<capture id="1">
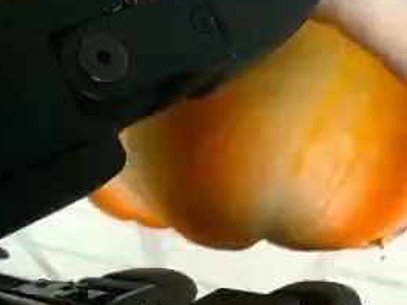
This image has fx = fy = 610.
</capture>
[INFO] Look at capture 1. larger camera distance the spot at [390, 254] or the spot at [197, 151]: The spot at [390, 254].
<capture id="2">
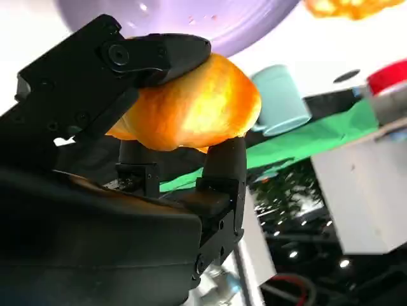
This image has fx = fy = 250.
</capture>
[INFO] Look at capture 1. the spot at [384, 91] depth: 13.4 cm.
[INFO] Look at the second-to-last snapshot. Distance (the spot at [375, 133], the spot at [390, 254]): 14.5 cm.
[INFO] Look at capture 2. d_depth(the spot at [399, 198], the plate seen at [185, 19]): 185.7 cm.
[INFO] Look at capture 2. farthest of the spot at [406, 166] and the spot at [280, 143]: The spot at [406, 166].
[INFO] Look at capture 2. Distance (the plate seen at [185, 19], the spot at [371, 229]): 242.9 cm.
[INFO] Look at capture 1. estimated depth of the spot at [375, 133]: 13.2 cm.
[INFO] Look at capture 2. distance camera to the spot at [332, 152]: 220.3 cm.
